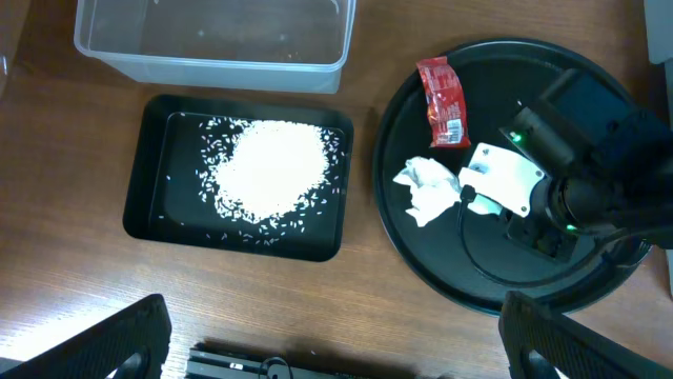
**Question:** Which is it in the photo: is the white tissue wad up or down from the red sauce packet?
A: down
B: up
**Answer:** A: down

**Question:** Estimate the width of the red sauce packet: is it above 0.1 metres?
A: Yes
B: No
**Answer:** B: No

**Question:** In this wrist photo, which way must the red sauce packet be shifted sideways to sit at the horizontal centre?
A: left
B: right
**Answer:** A: left

